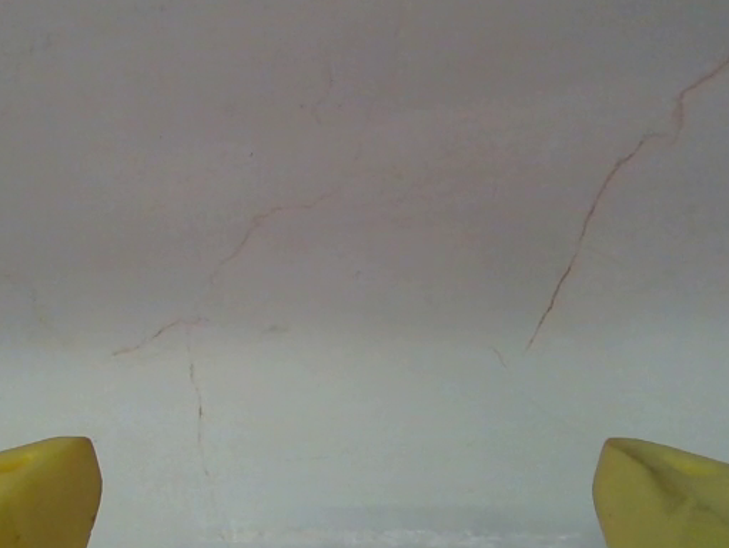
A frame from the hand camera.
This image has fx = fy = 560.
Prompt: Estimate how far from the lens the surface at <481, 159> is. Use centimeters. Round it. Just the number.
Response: 18

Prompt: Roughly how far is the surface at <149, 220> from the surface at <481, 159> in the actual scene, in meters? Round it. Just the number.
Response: 0.13

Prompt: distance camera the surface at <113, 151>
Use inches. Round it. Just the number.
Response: 9

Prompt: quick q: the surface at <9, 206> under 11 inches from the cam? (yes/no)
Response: yes

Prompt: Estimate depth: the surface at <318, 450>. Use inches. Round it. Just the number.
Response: 8

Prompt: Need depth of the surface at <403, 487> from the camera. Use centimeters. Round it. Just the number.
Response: 19

